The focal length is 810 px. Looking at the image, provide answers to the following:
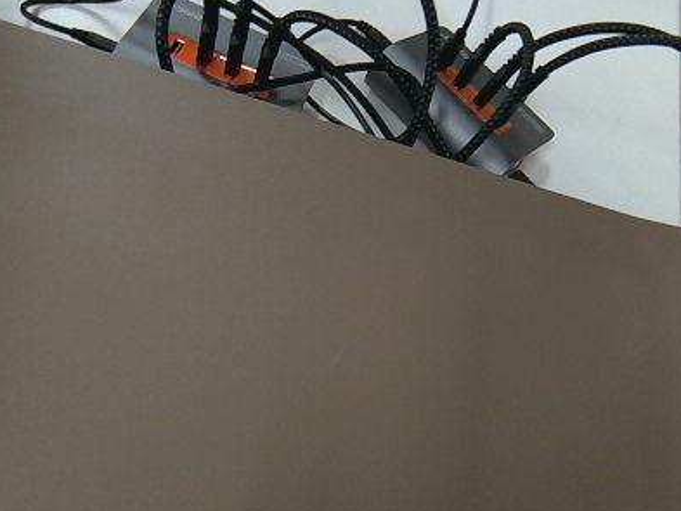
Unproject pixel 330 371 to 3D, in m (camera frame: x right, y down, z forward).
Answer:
(-0.004, 0.044, 0.302)

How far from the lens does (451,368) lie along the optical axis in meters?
0.314

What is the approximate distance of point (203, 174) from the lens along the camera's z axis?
1.087 feet

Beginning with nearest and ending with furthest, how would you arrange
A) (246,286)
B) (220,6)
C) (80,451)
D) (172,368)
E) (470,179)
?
1. (80,451)
2. (172,368)
3. (246,286)
4. (470,179)
5. (220,6)

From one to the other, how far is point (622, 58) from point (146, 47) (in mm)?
317

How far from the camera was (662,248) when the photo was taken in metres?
0.367

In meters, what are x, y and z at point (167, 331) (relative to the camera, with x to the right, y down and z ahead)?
(-0.064, 0.028, 0.296)

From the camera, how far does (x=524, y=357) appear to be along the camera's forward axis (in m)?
0.323

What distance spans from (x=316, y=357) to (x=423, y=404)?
0.045m

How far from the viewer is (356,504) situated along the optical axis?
0.281 metres

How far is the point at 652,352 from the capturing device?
340 mm

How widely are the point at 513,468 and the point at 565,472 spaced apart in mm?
21

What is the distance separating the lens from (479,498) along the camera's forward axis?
0.292m

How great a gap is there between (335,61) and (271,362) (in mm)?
224

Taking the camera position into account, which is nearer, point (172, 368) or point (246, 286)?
point (172, 368)

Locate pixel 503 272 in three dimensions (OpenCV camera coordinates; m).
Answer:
(0.069, 0.007, 0.339)

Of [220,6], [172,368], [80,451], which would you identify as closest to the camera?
[80,451]

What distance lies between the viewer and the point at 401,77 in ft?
1.285

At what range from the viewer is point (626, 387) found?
32.9 centimetres

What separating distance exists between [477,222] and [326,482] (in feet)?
0.434

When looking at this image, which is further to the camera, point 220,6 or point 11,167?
point 220,6

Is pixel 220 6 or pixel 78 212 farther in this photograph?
pixel 220 6
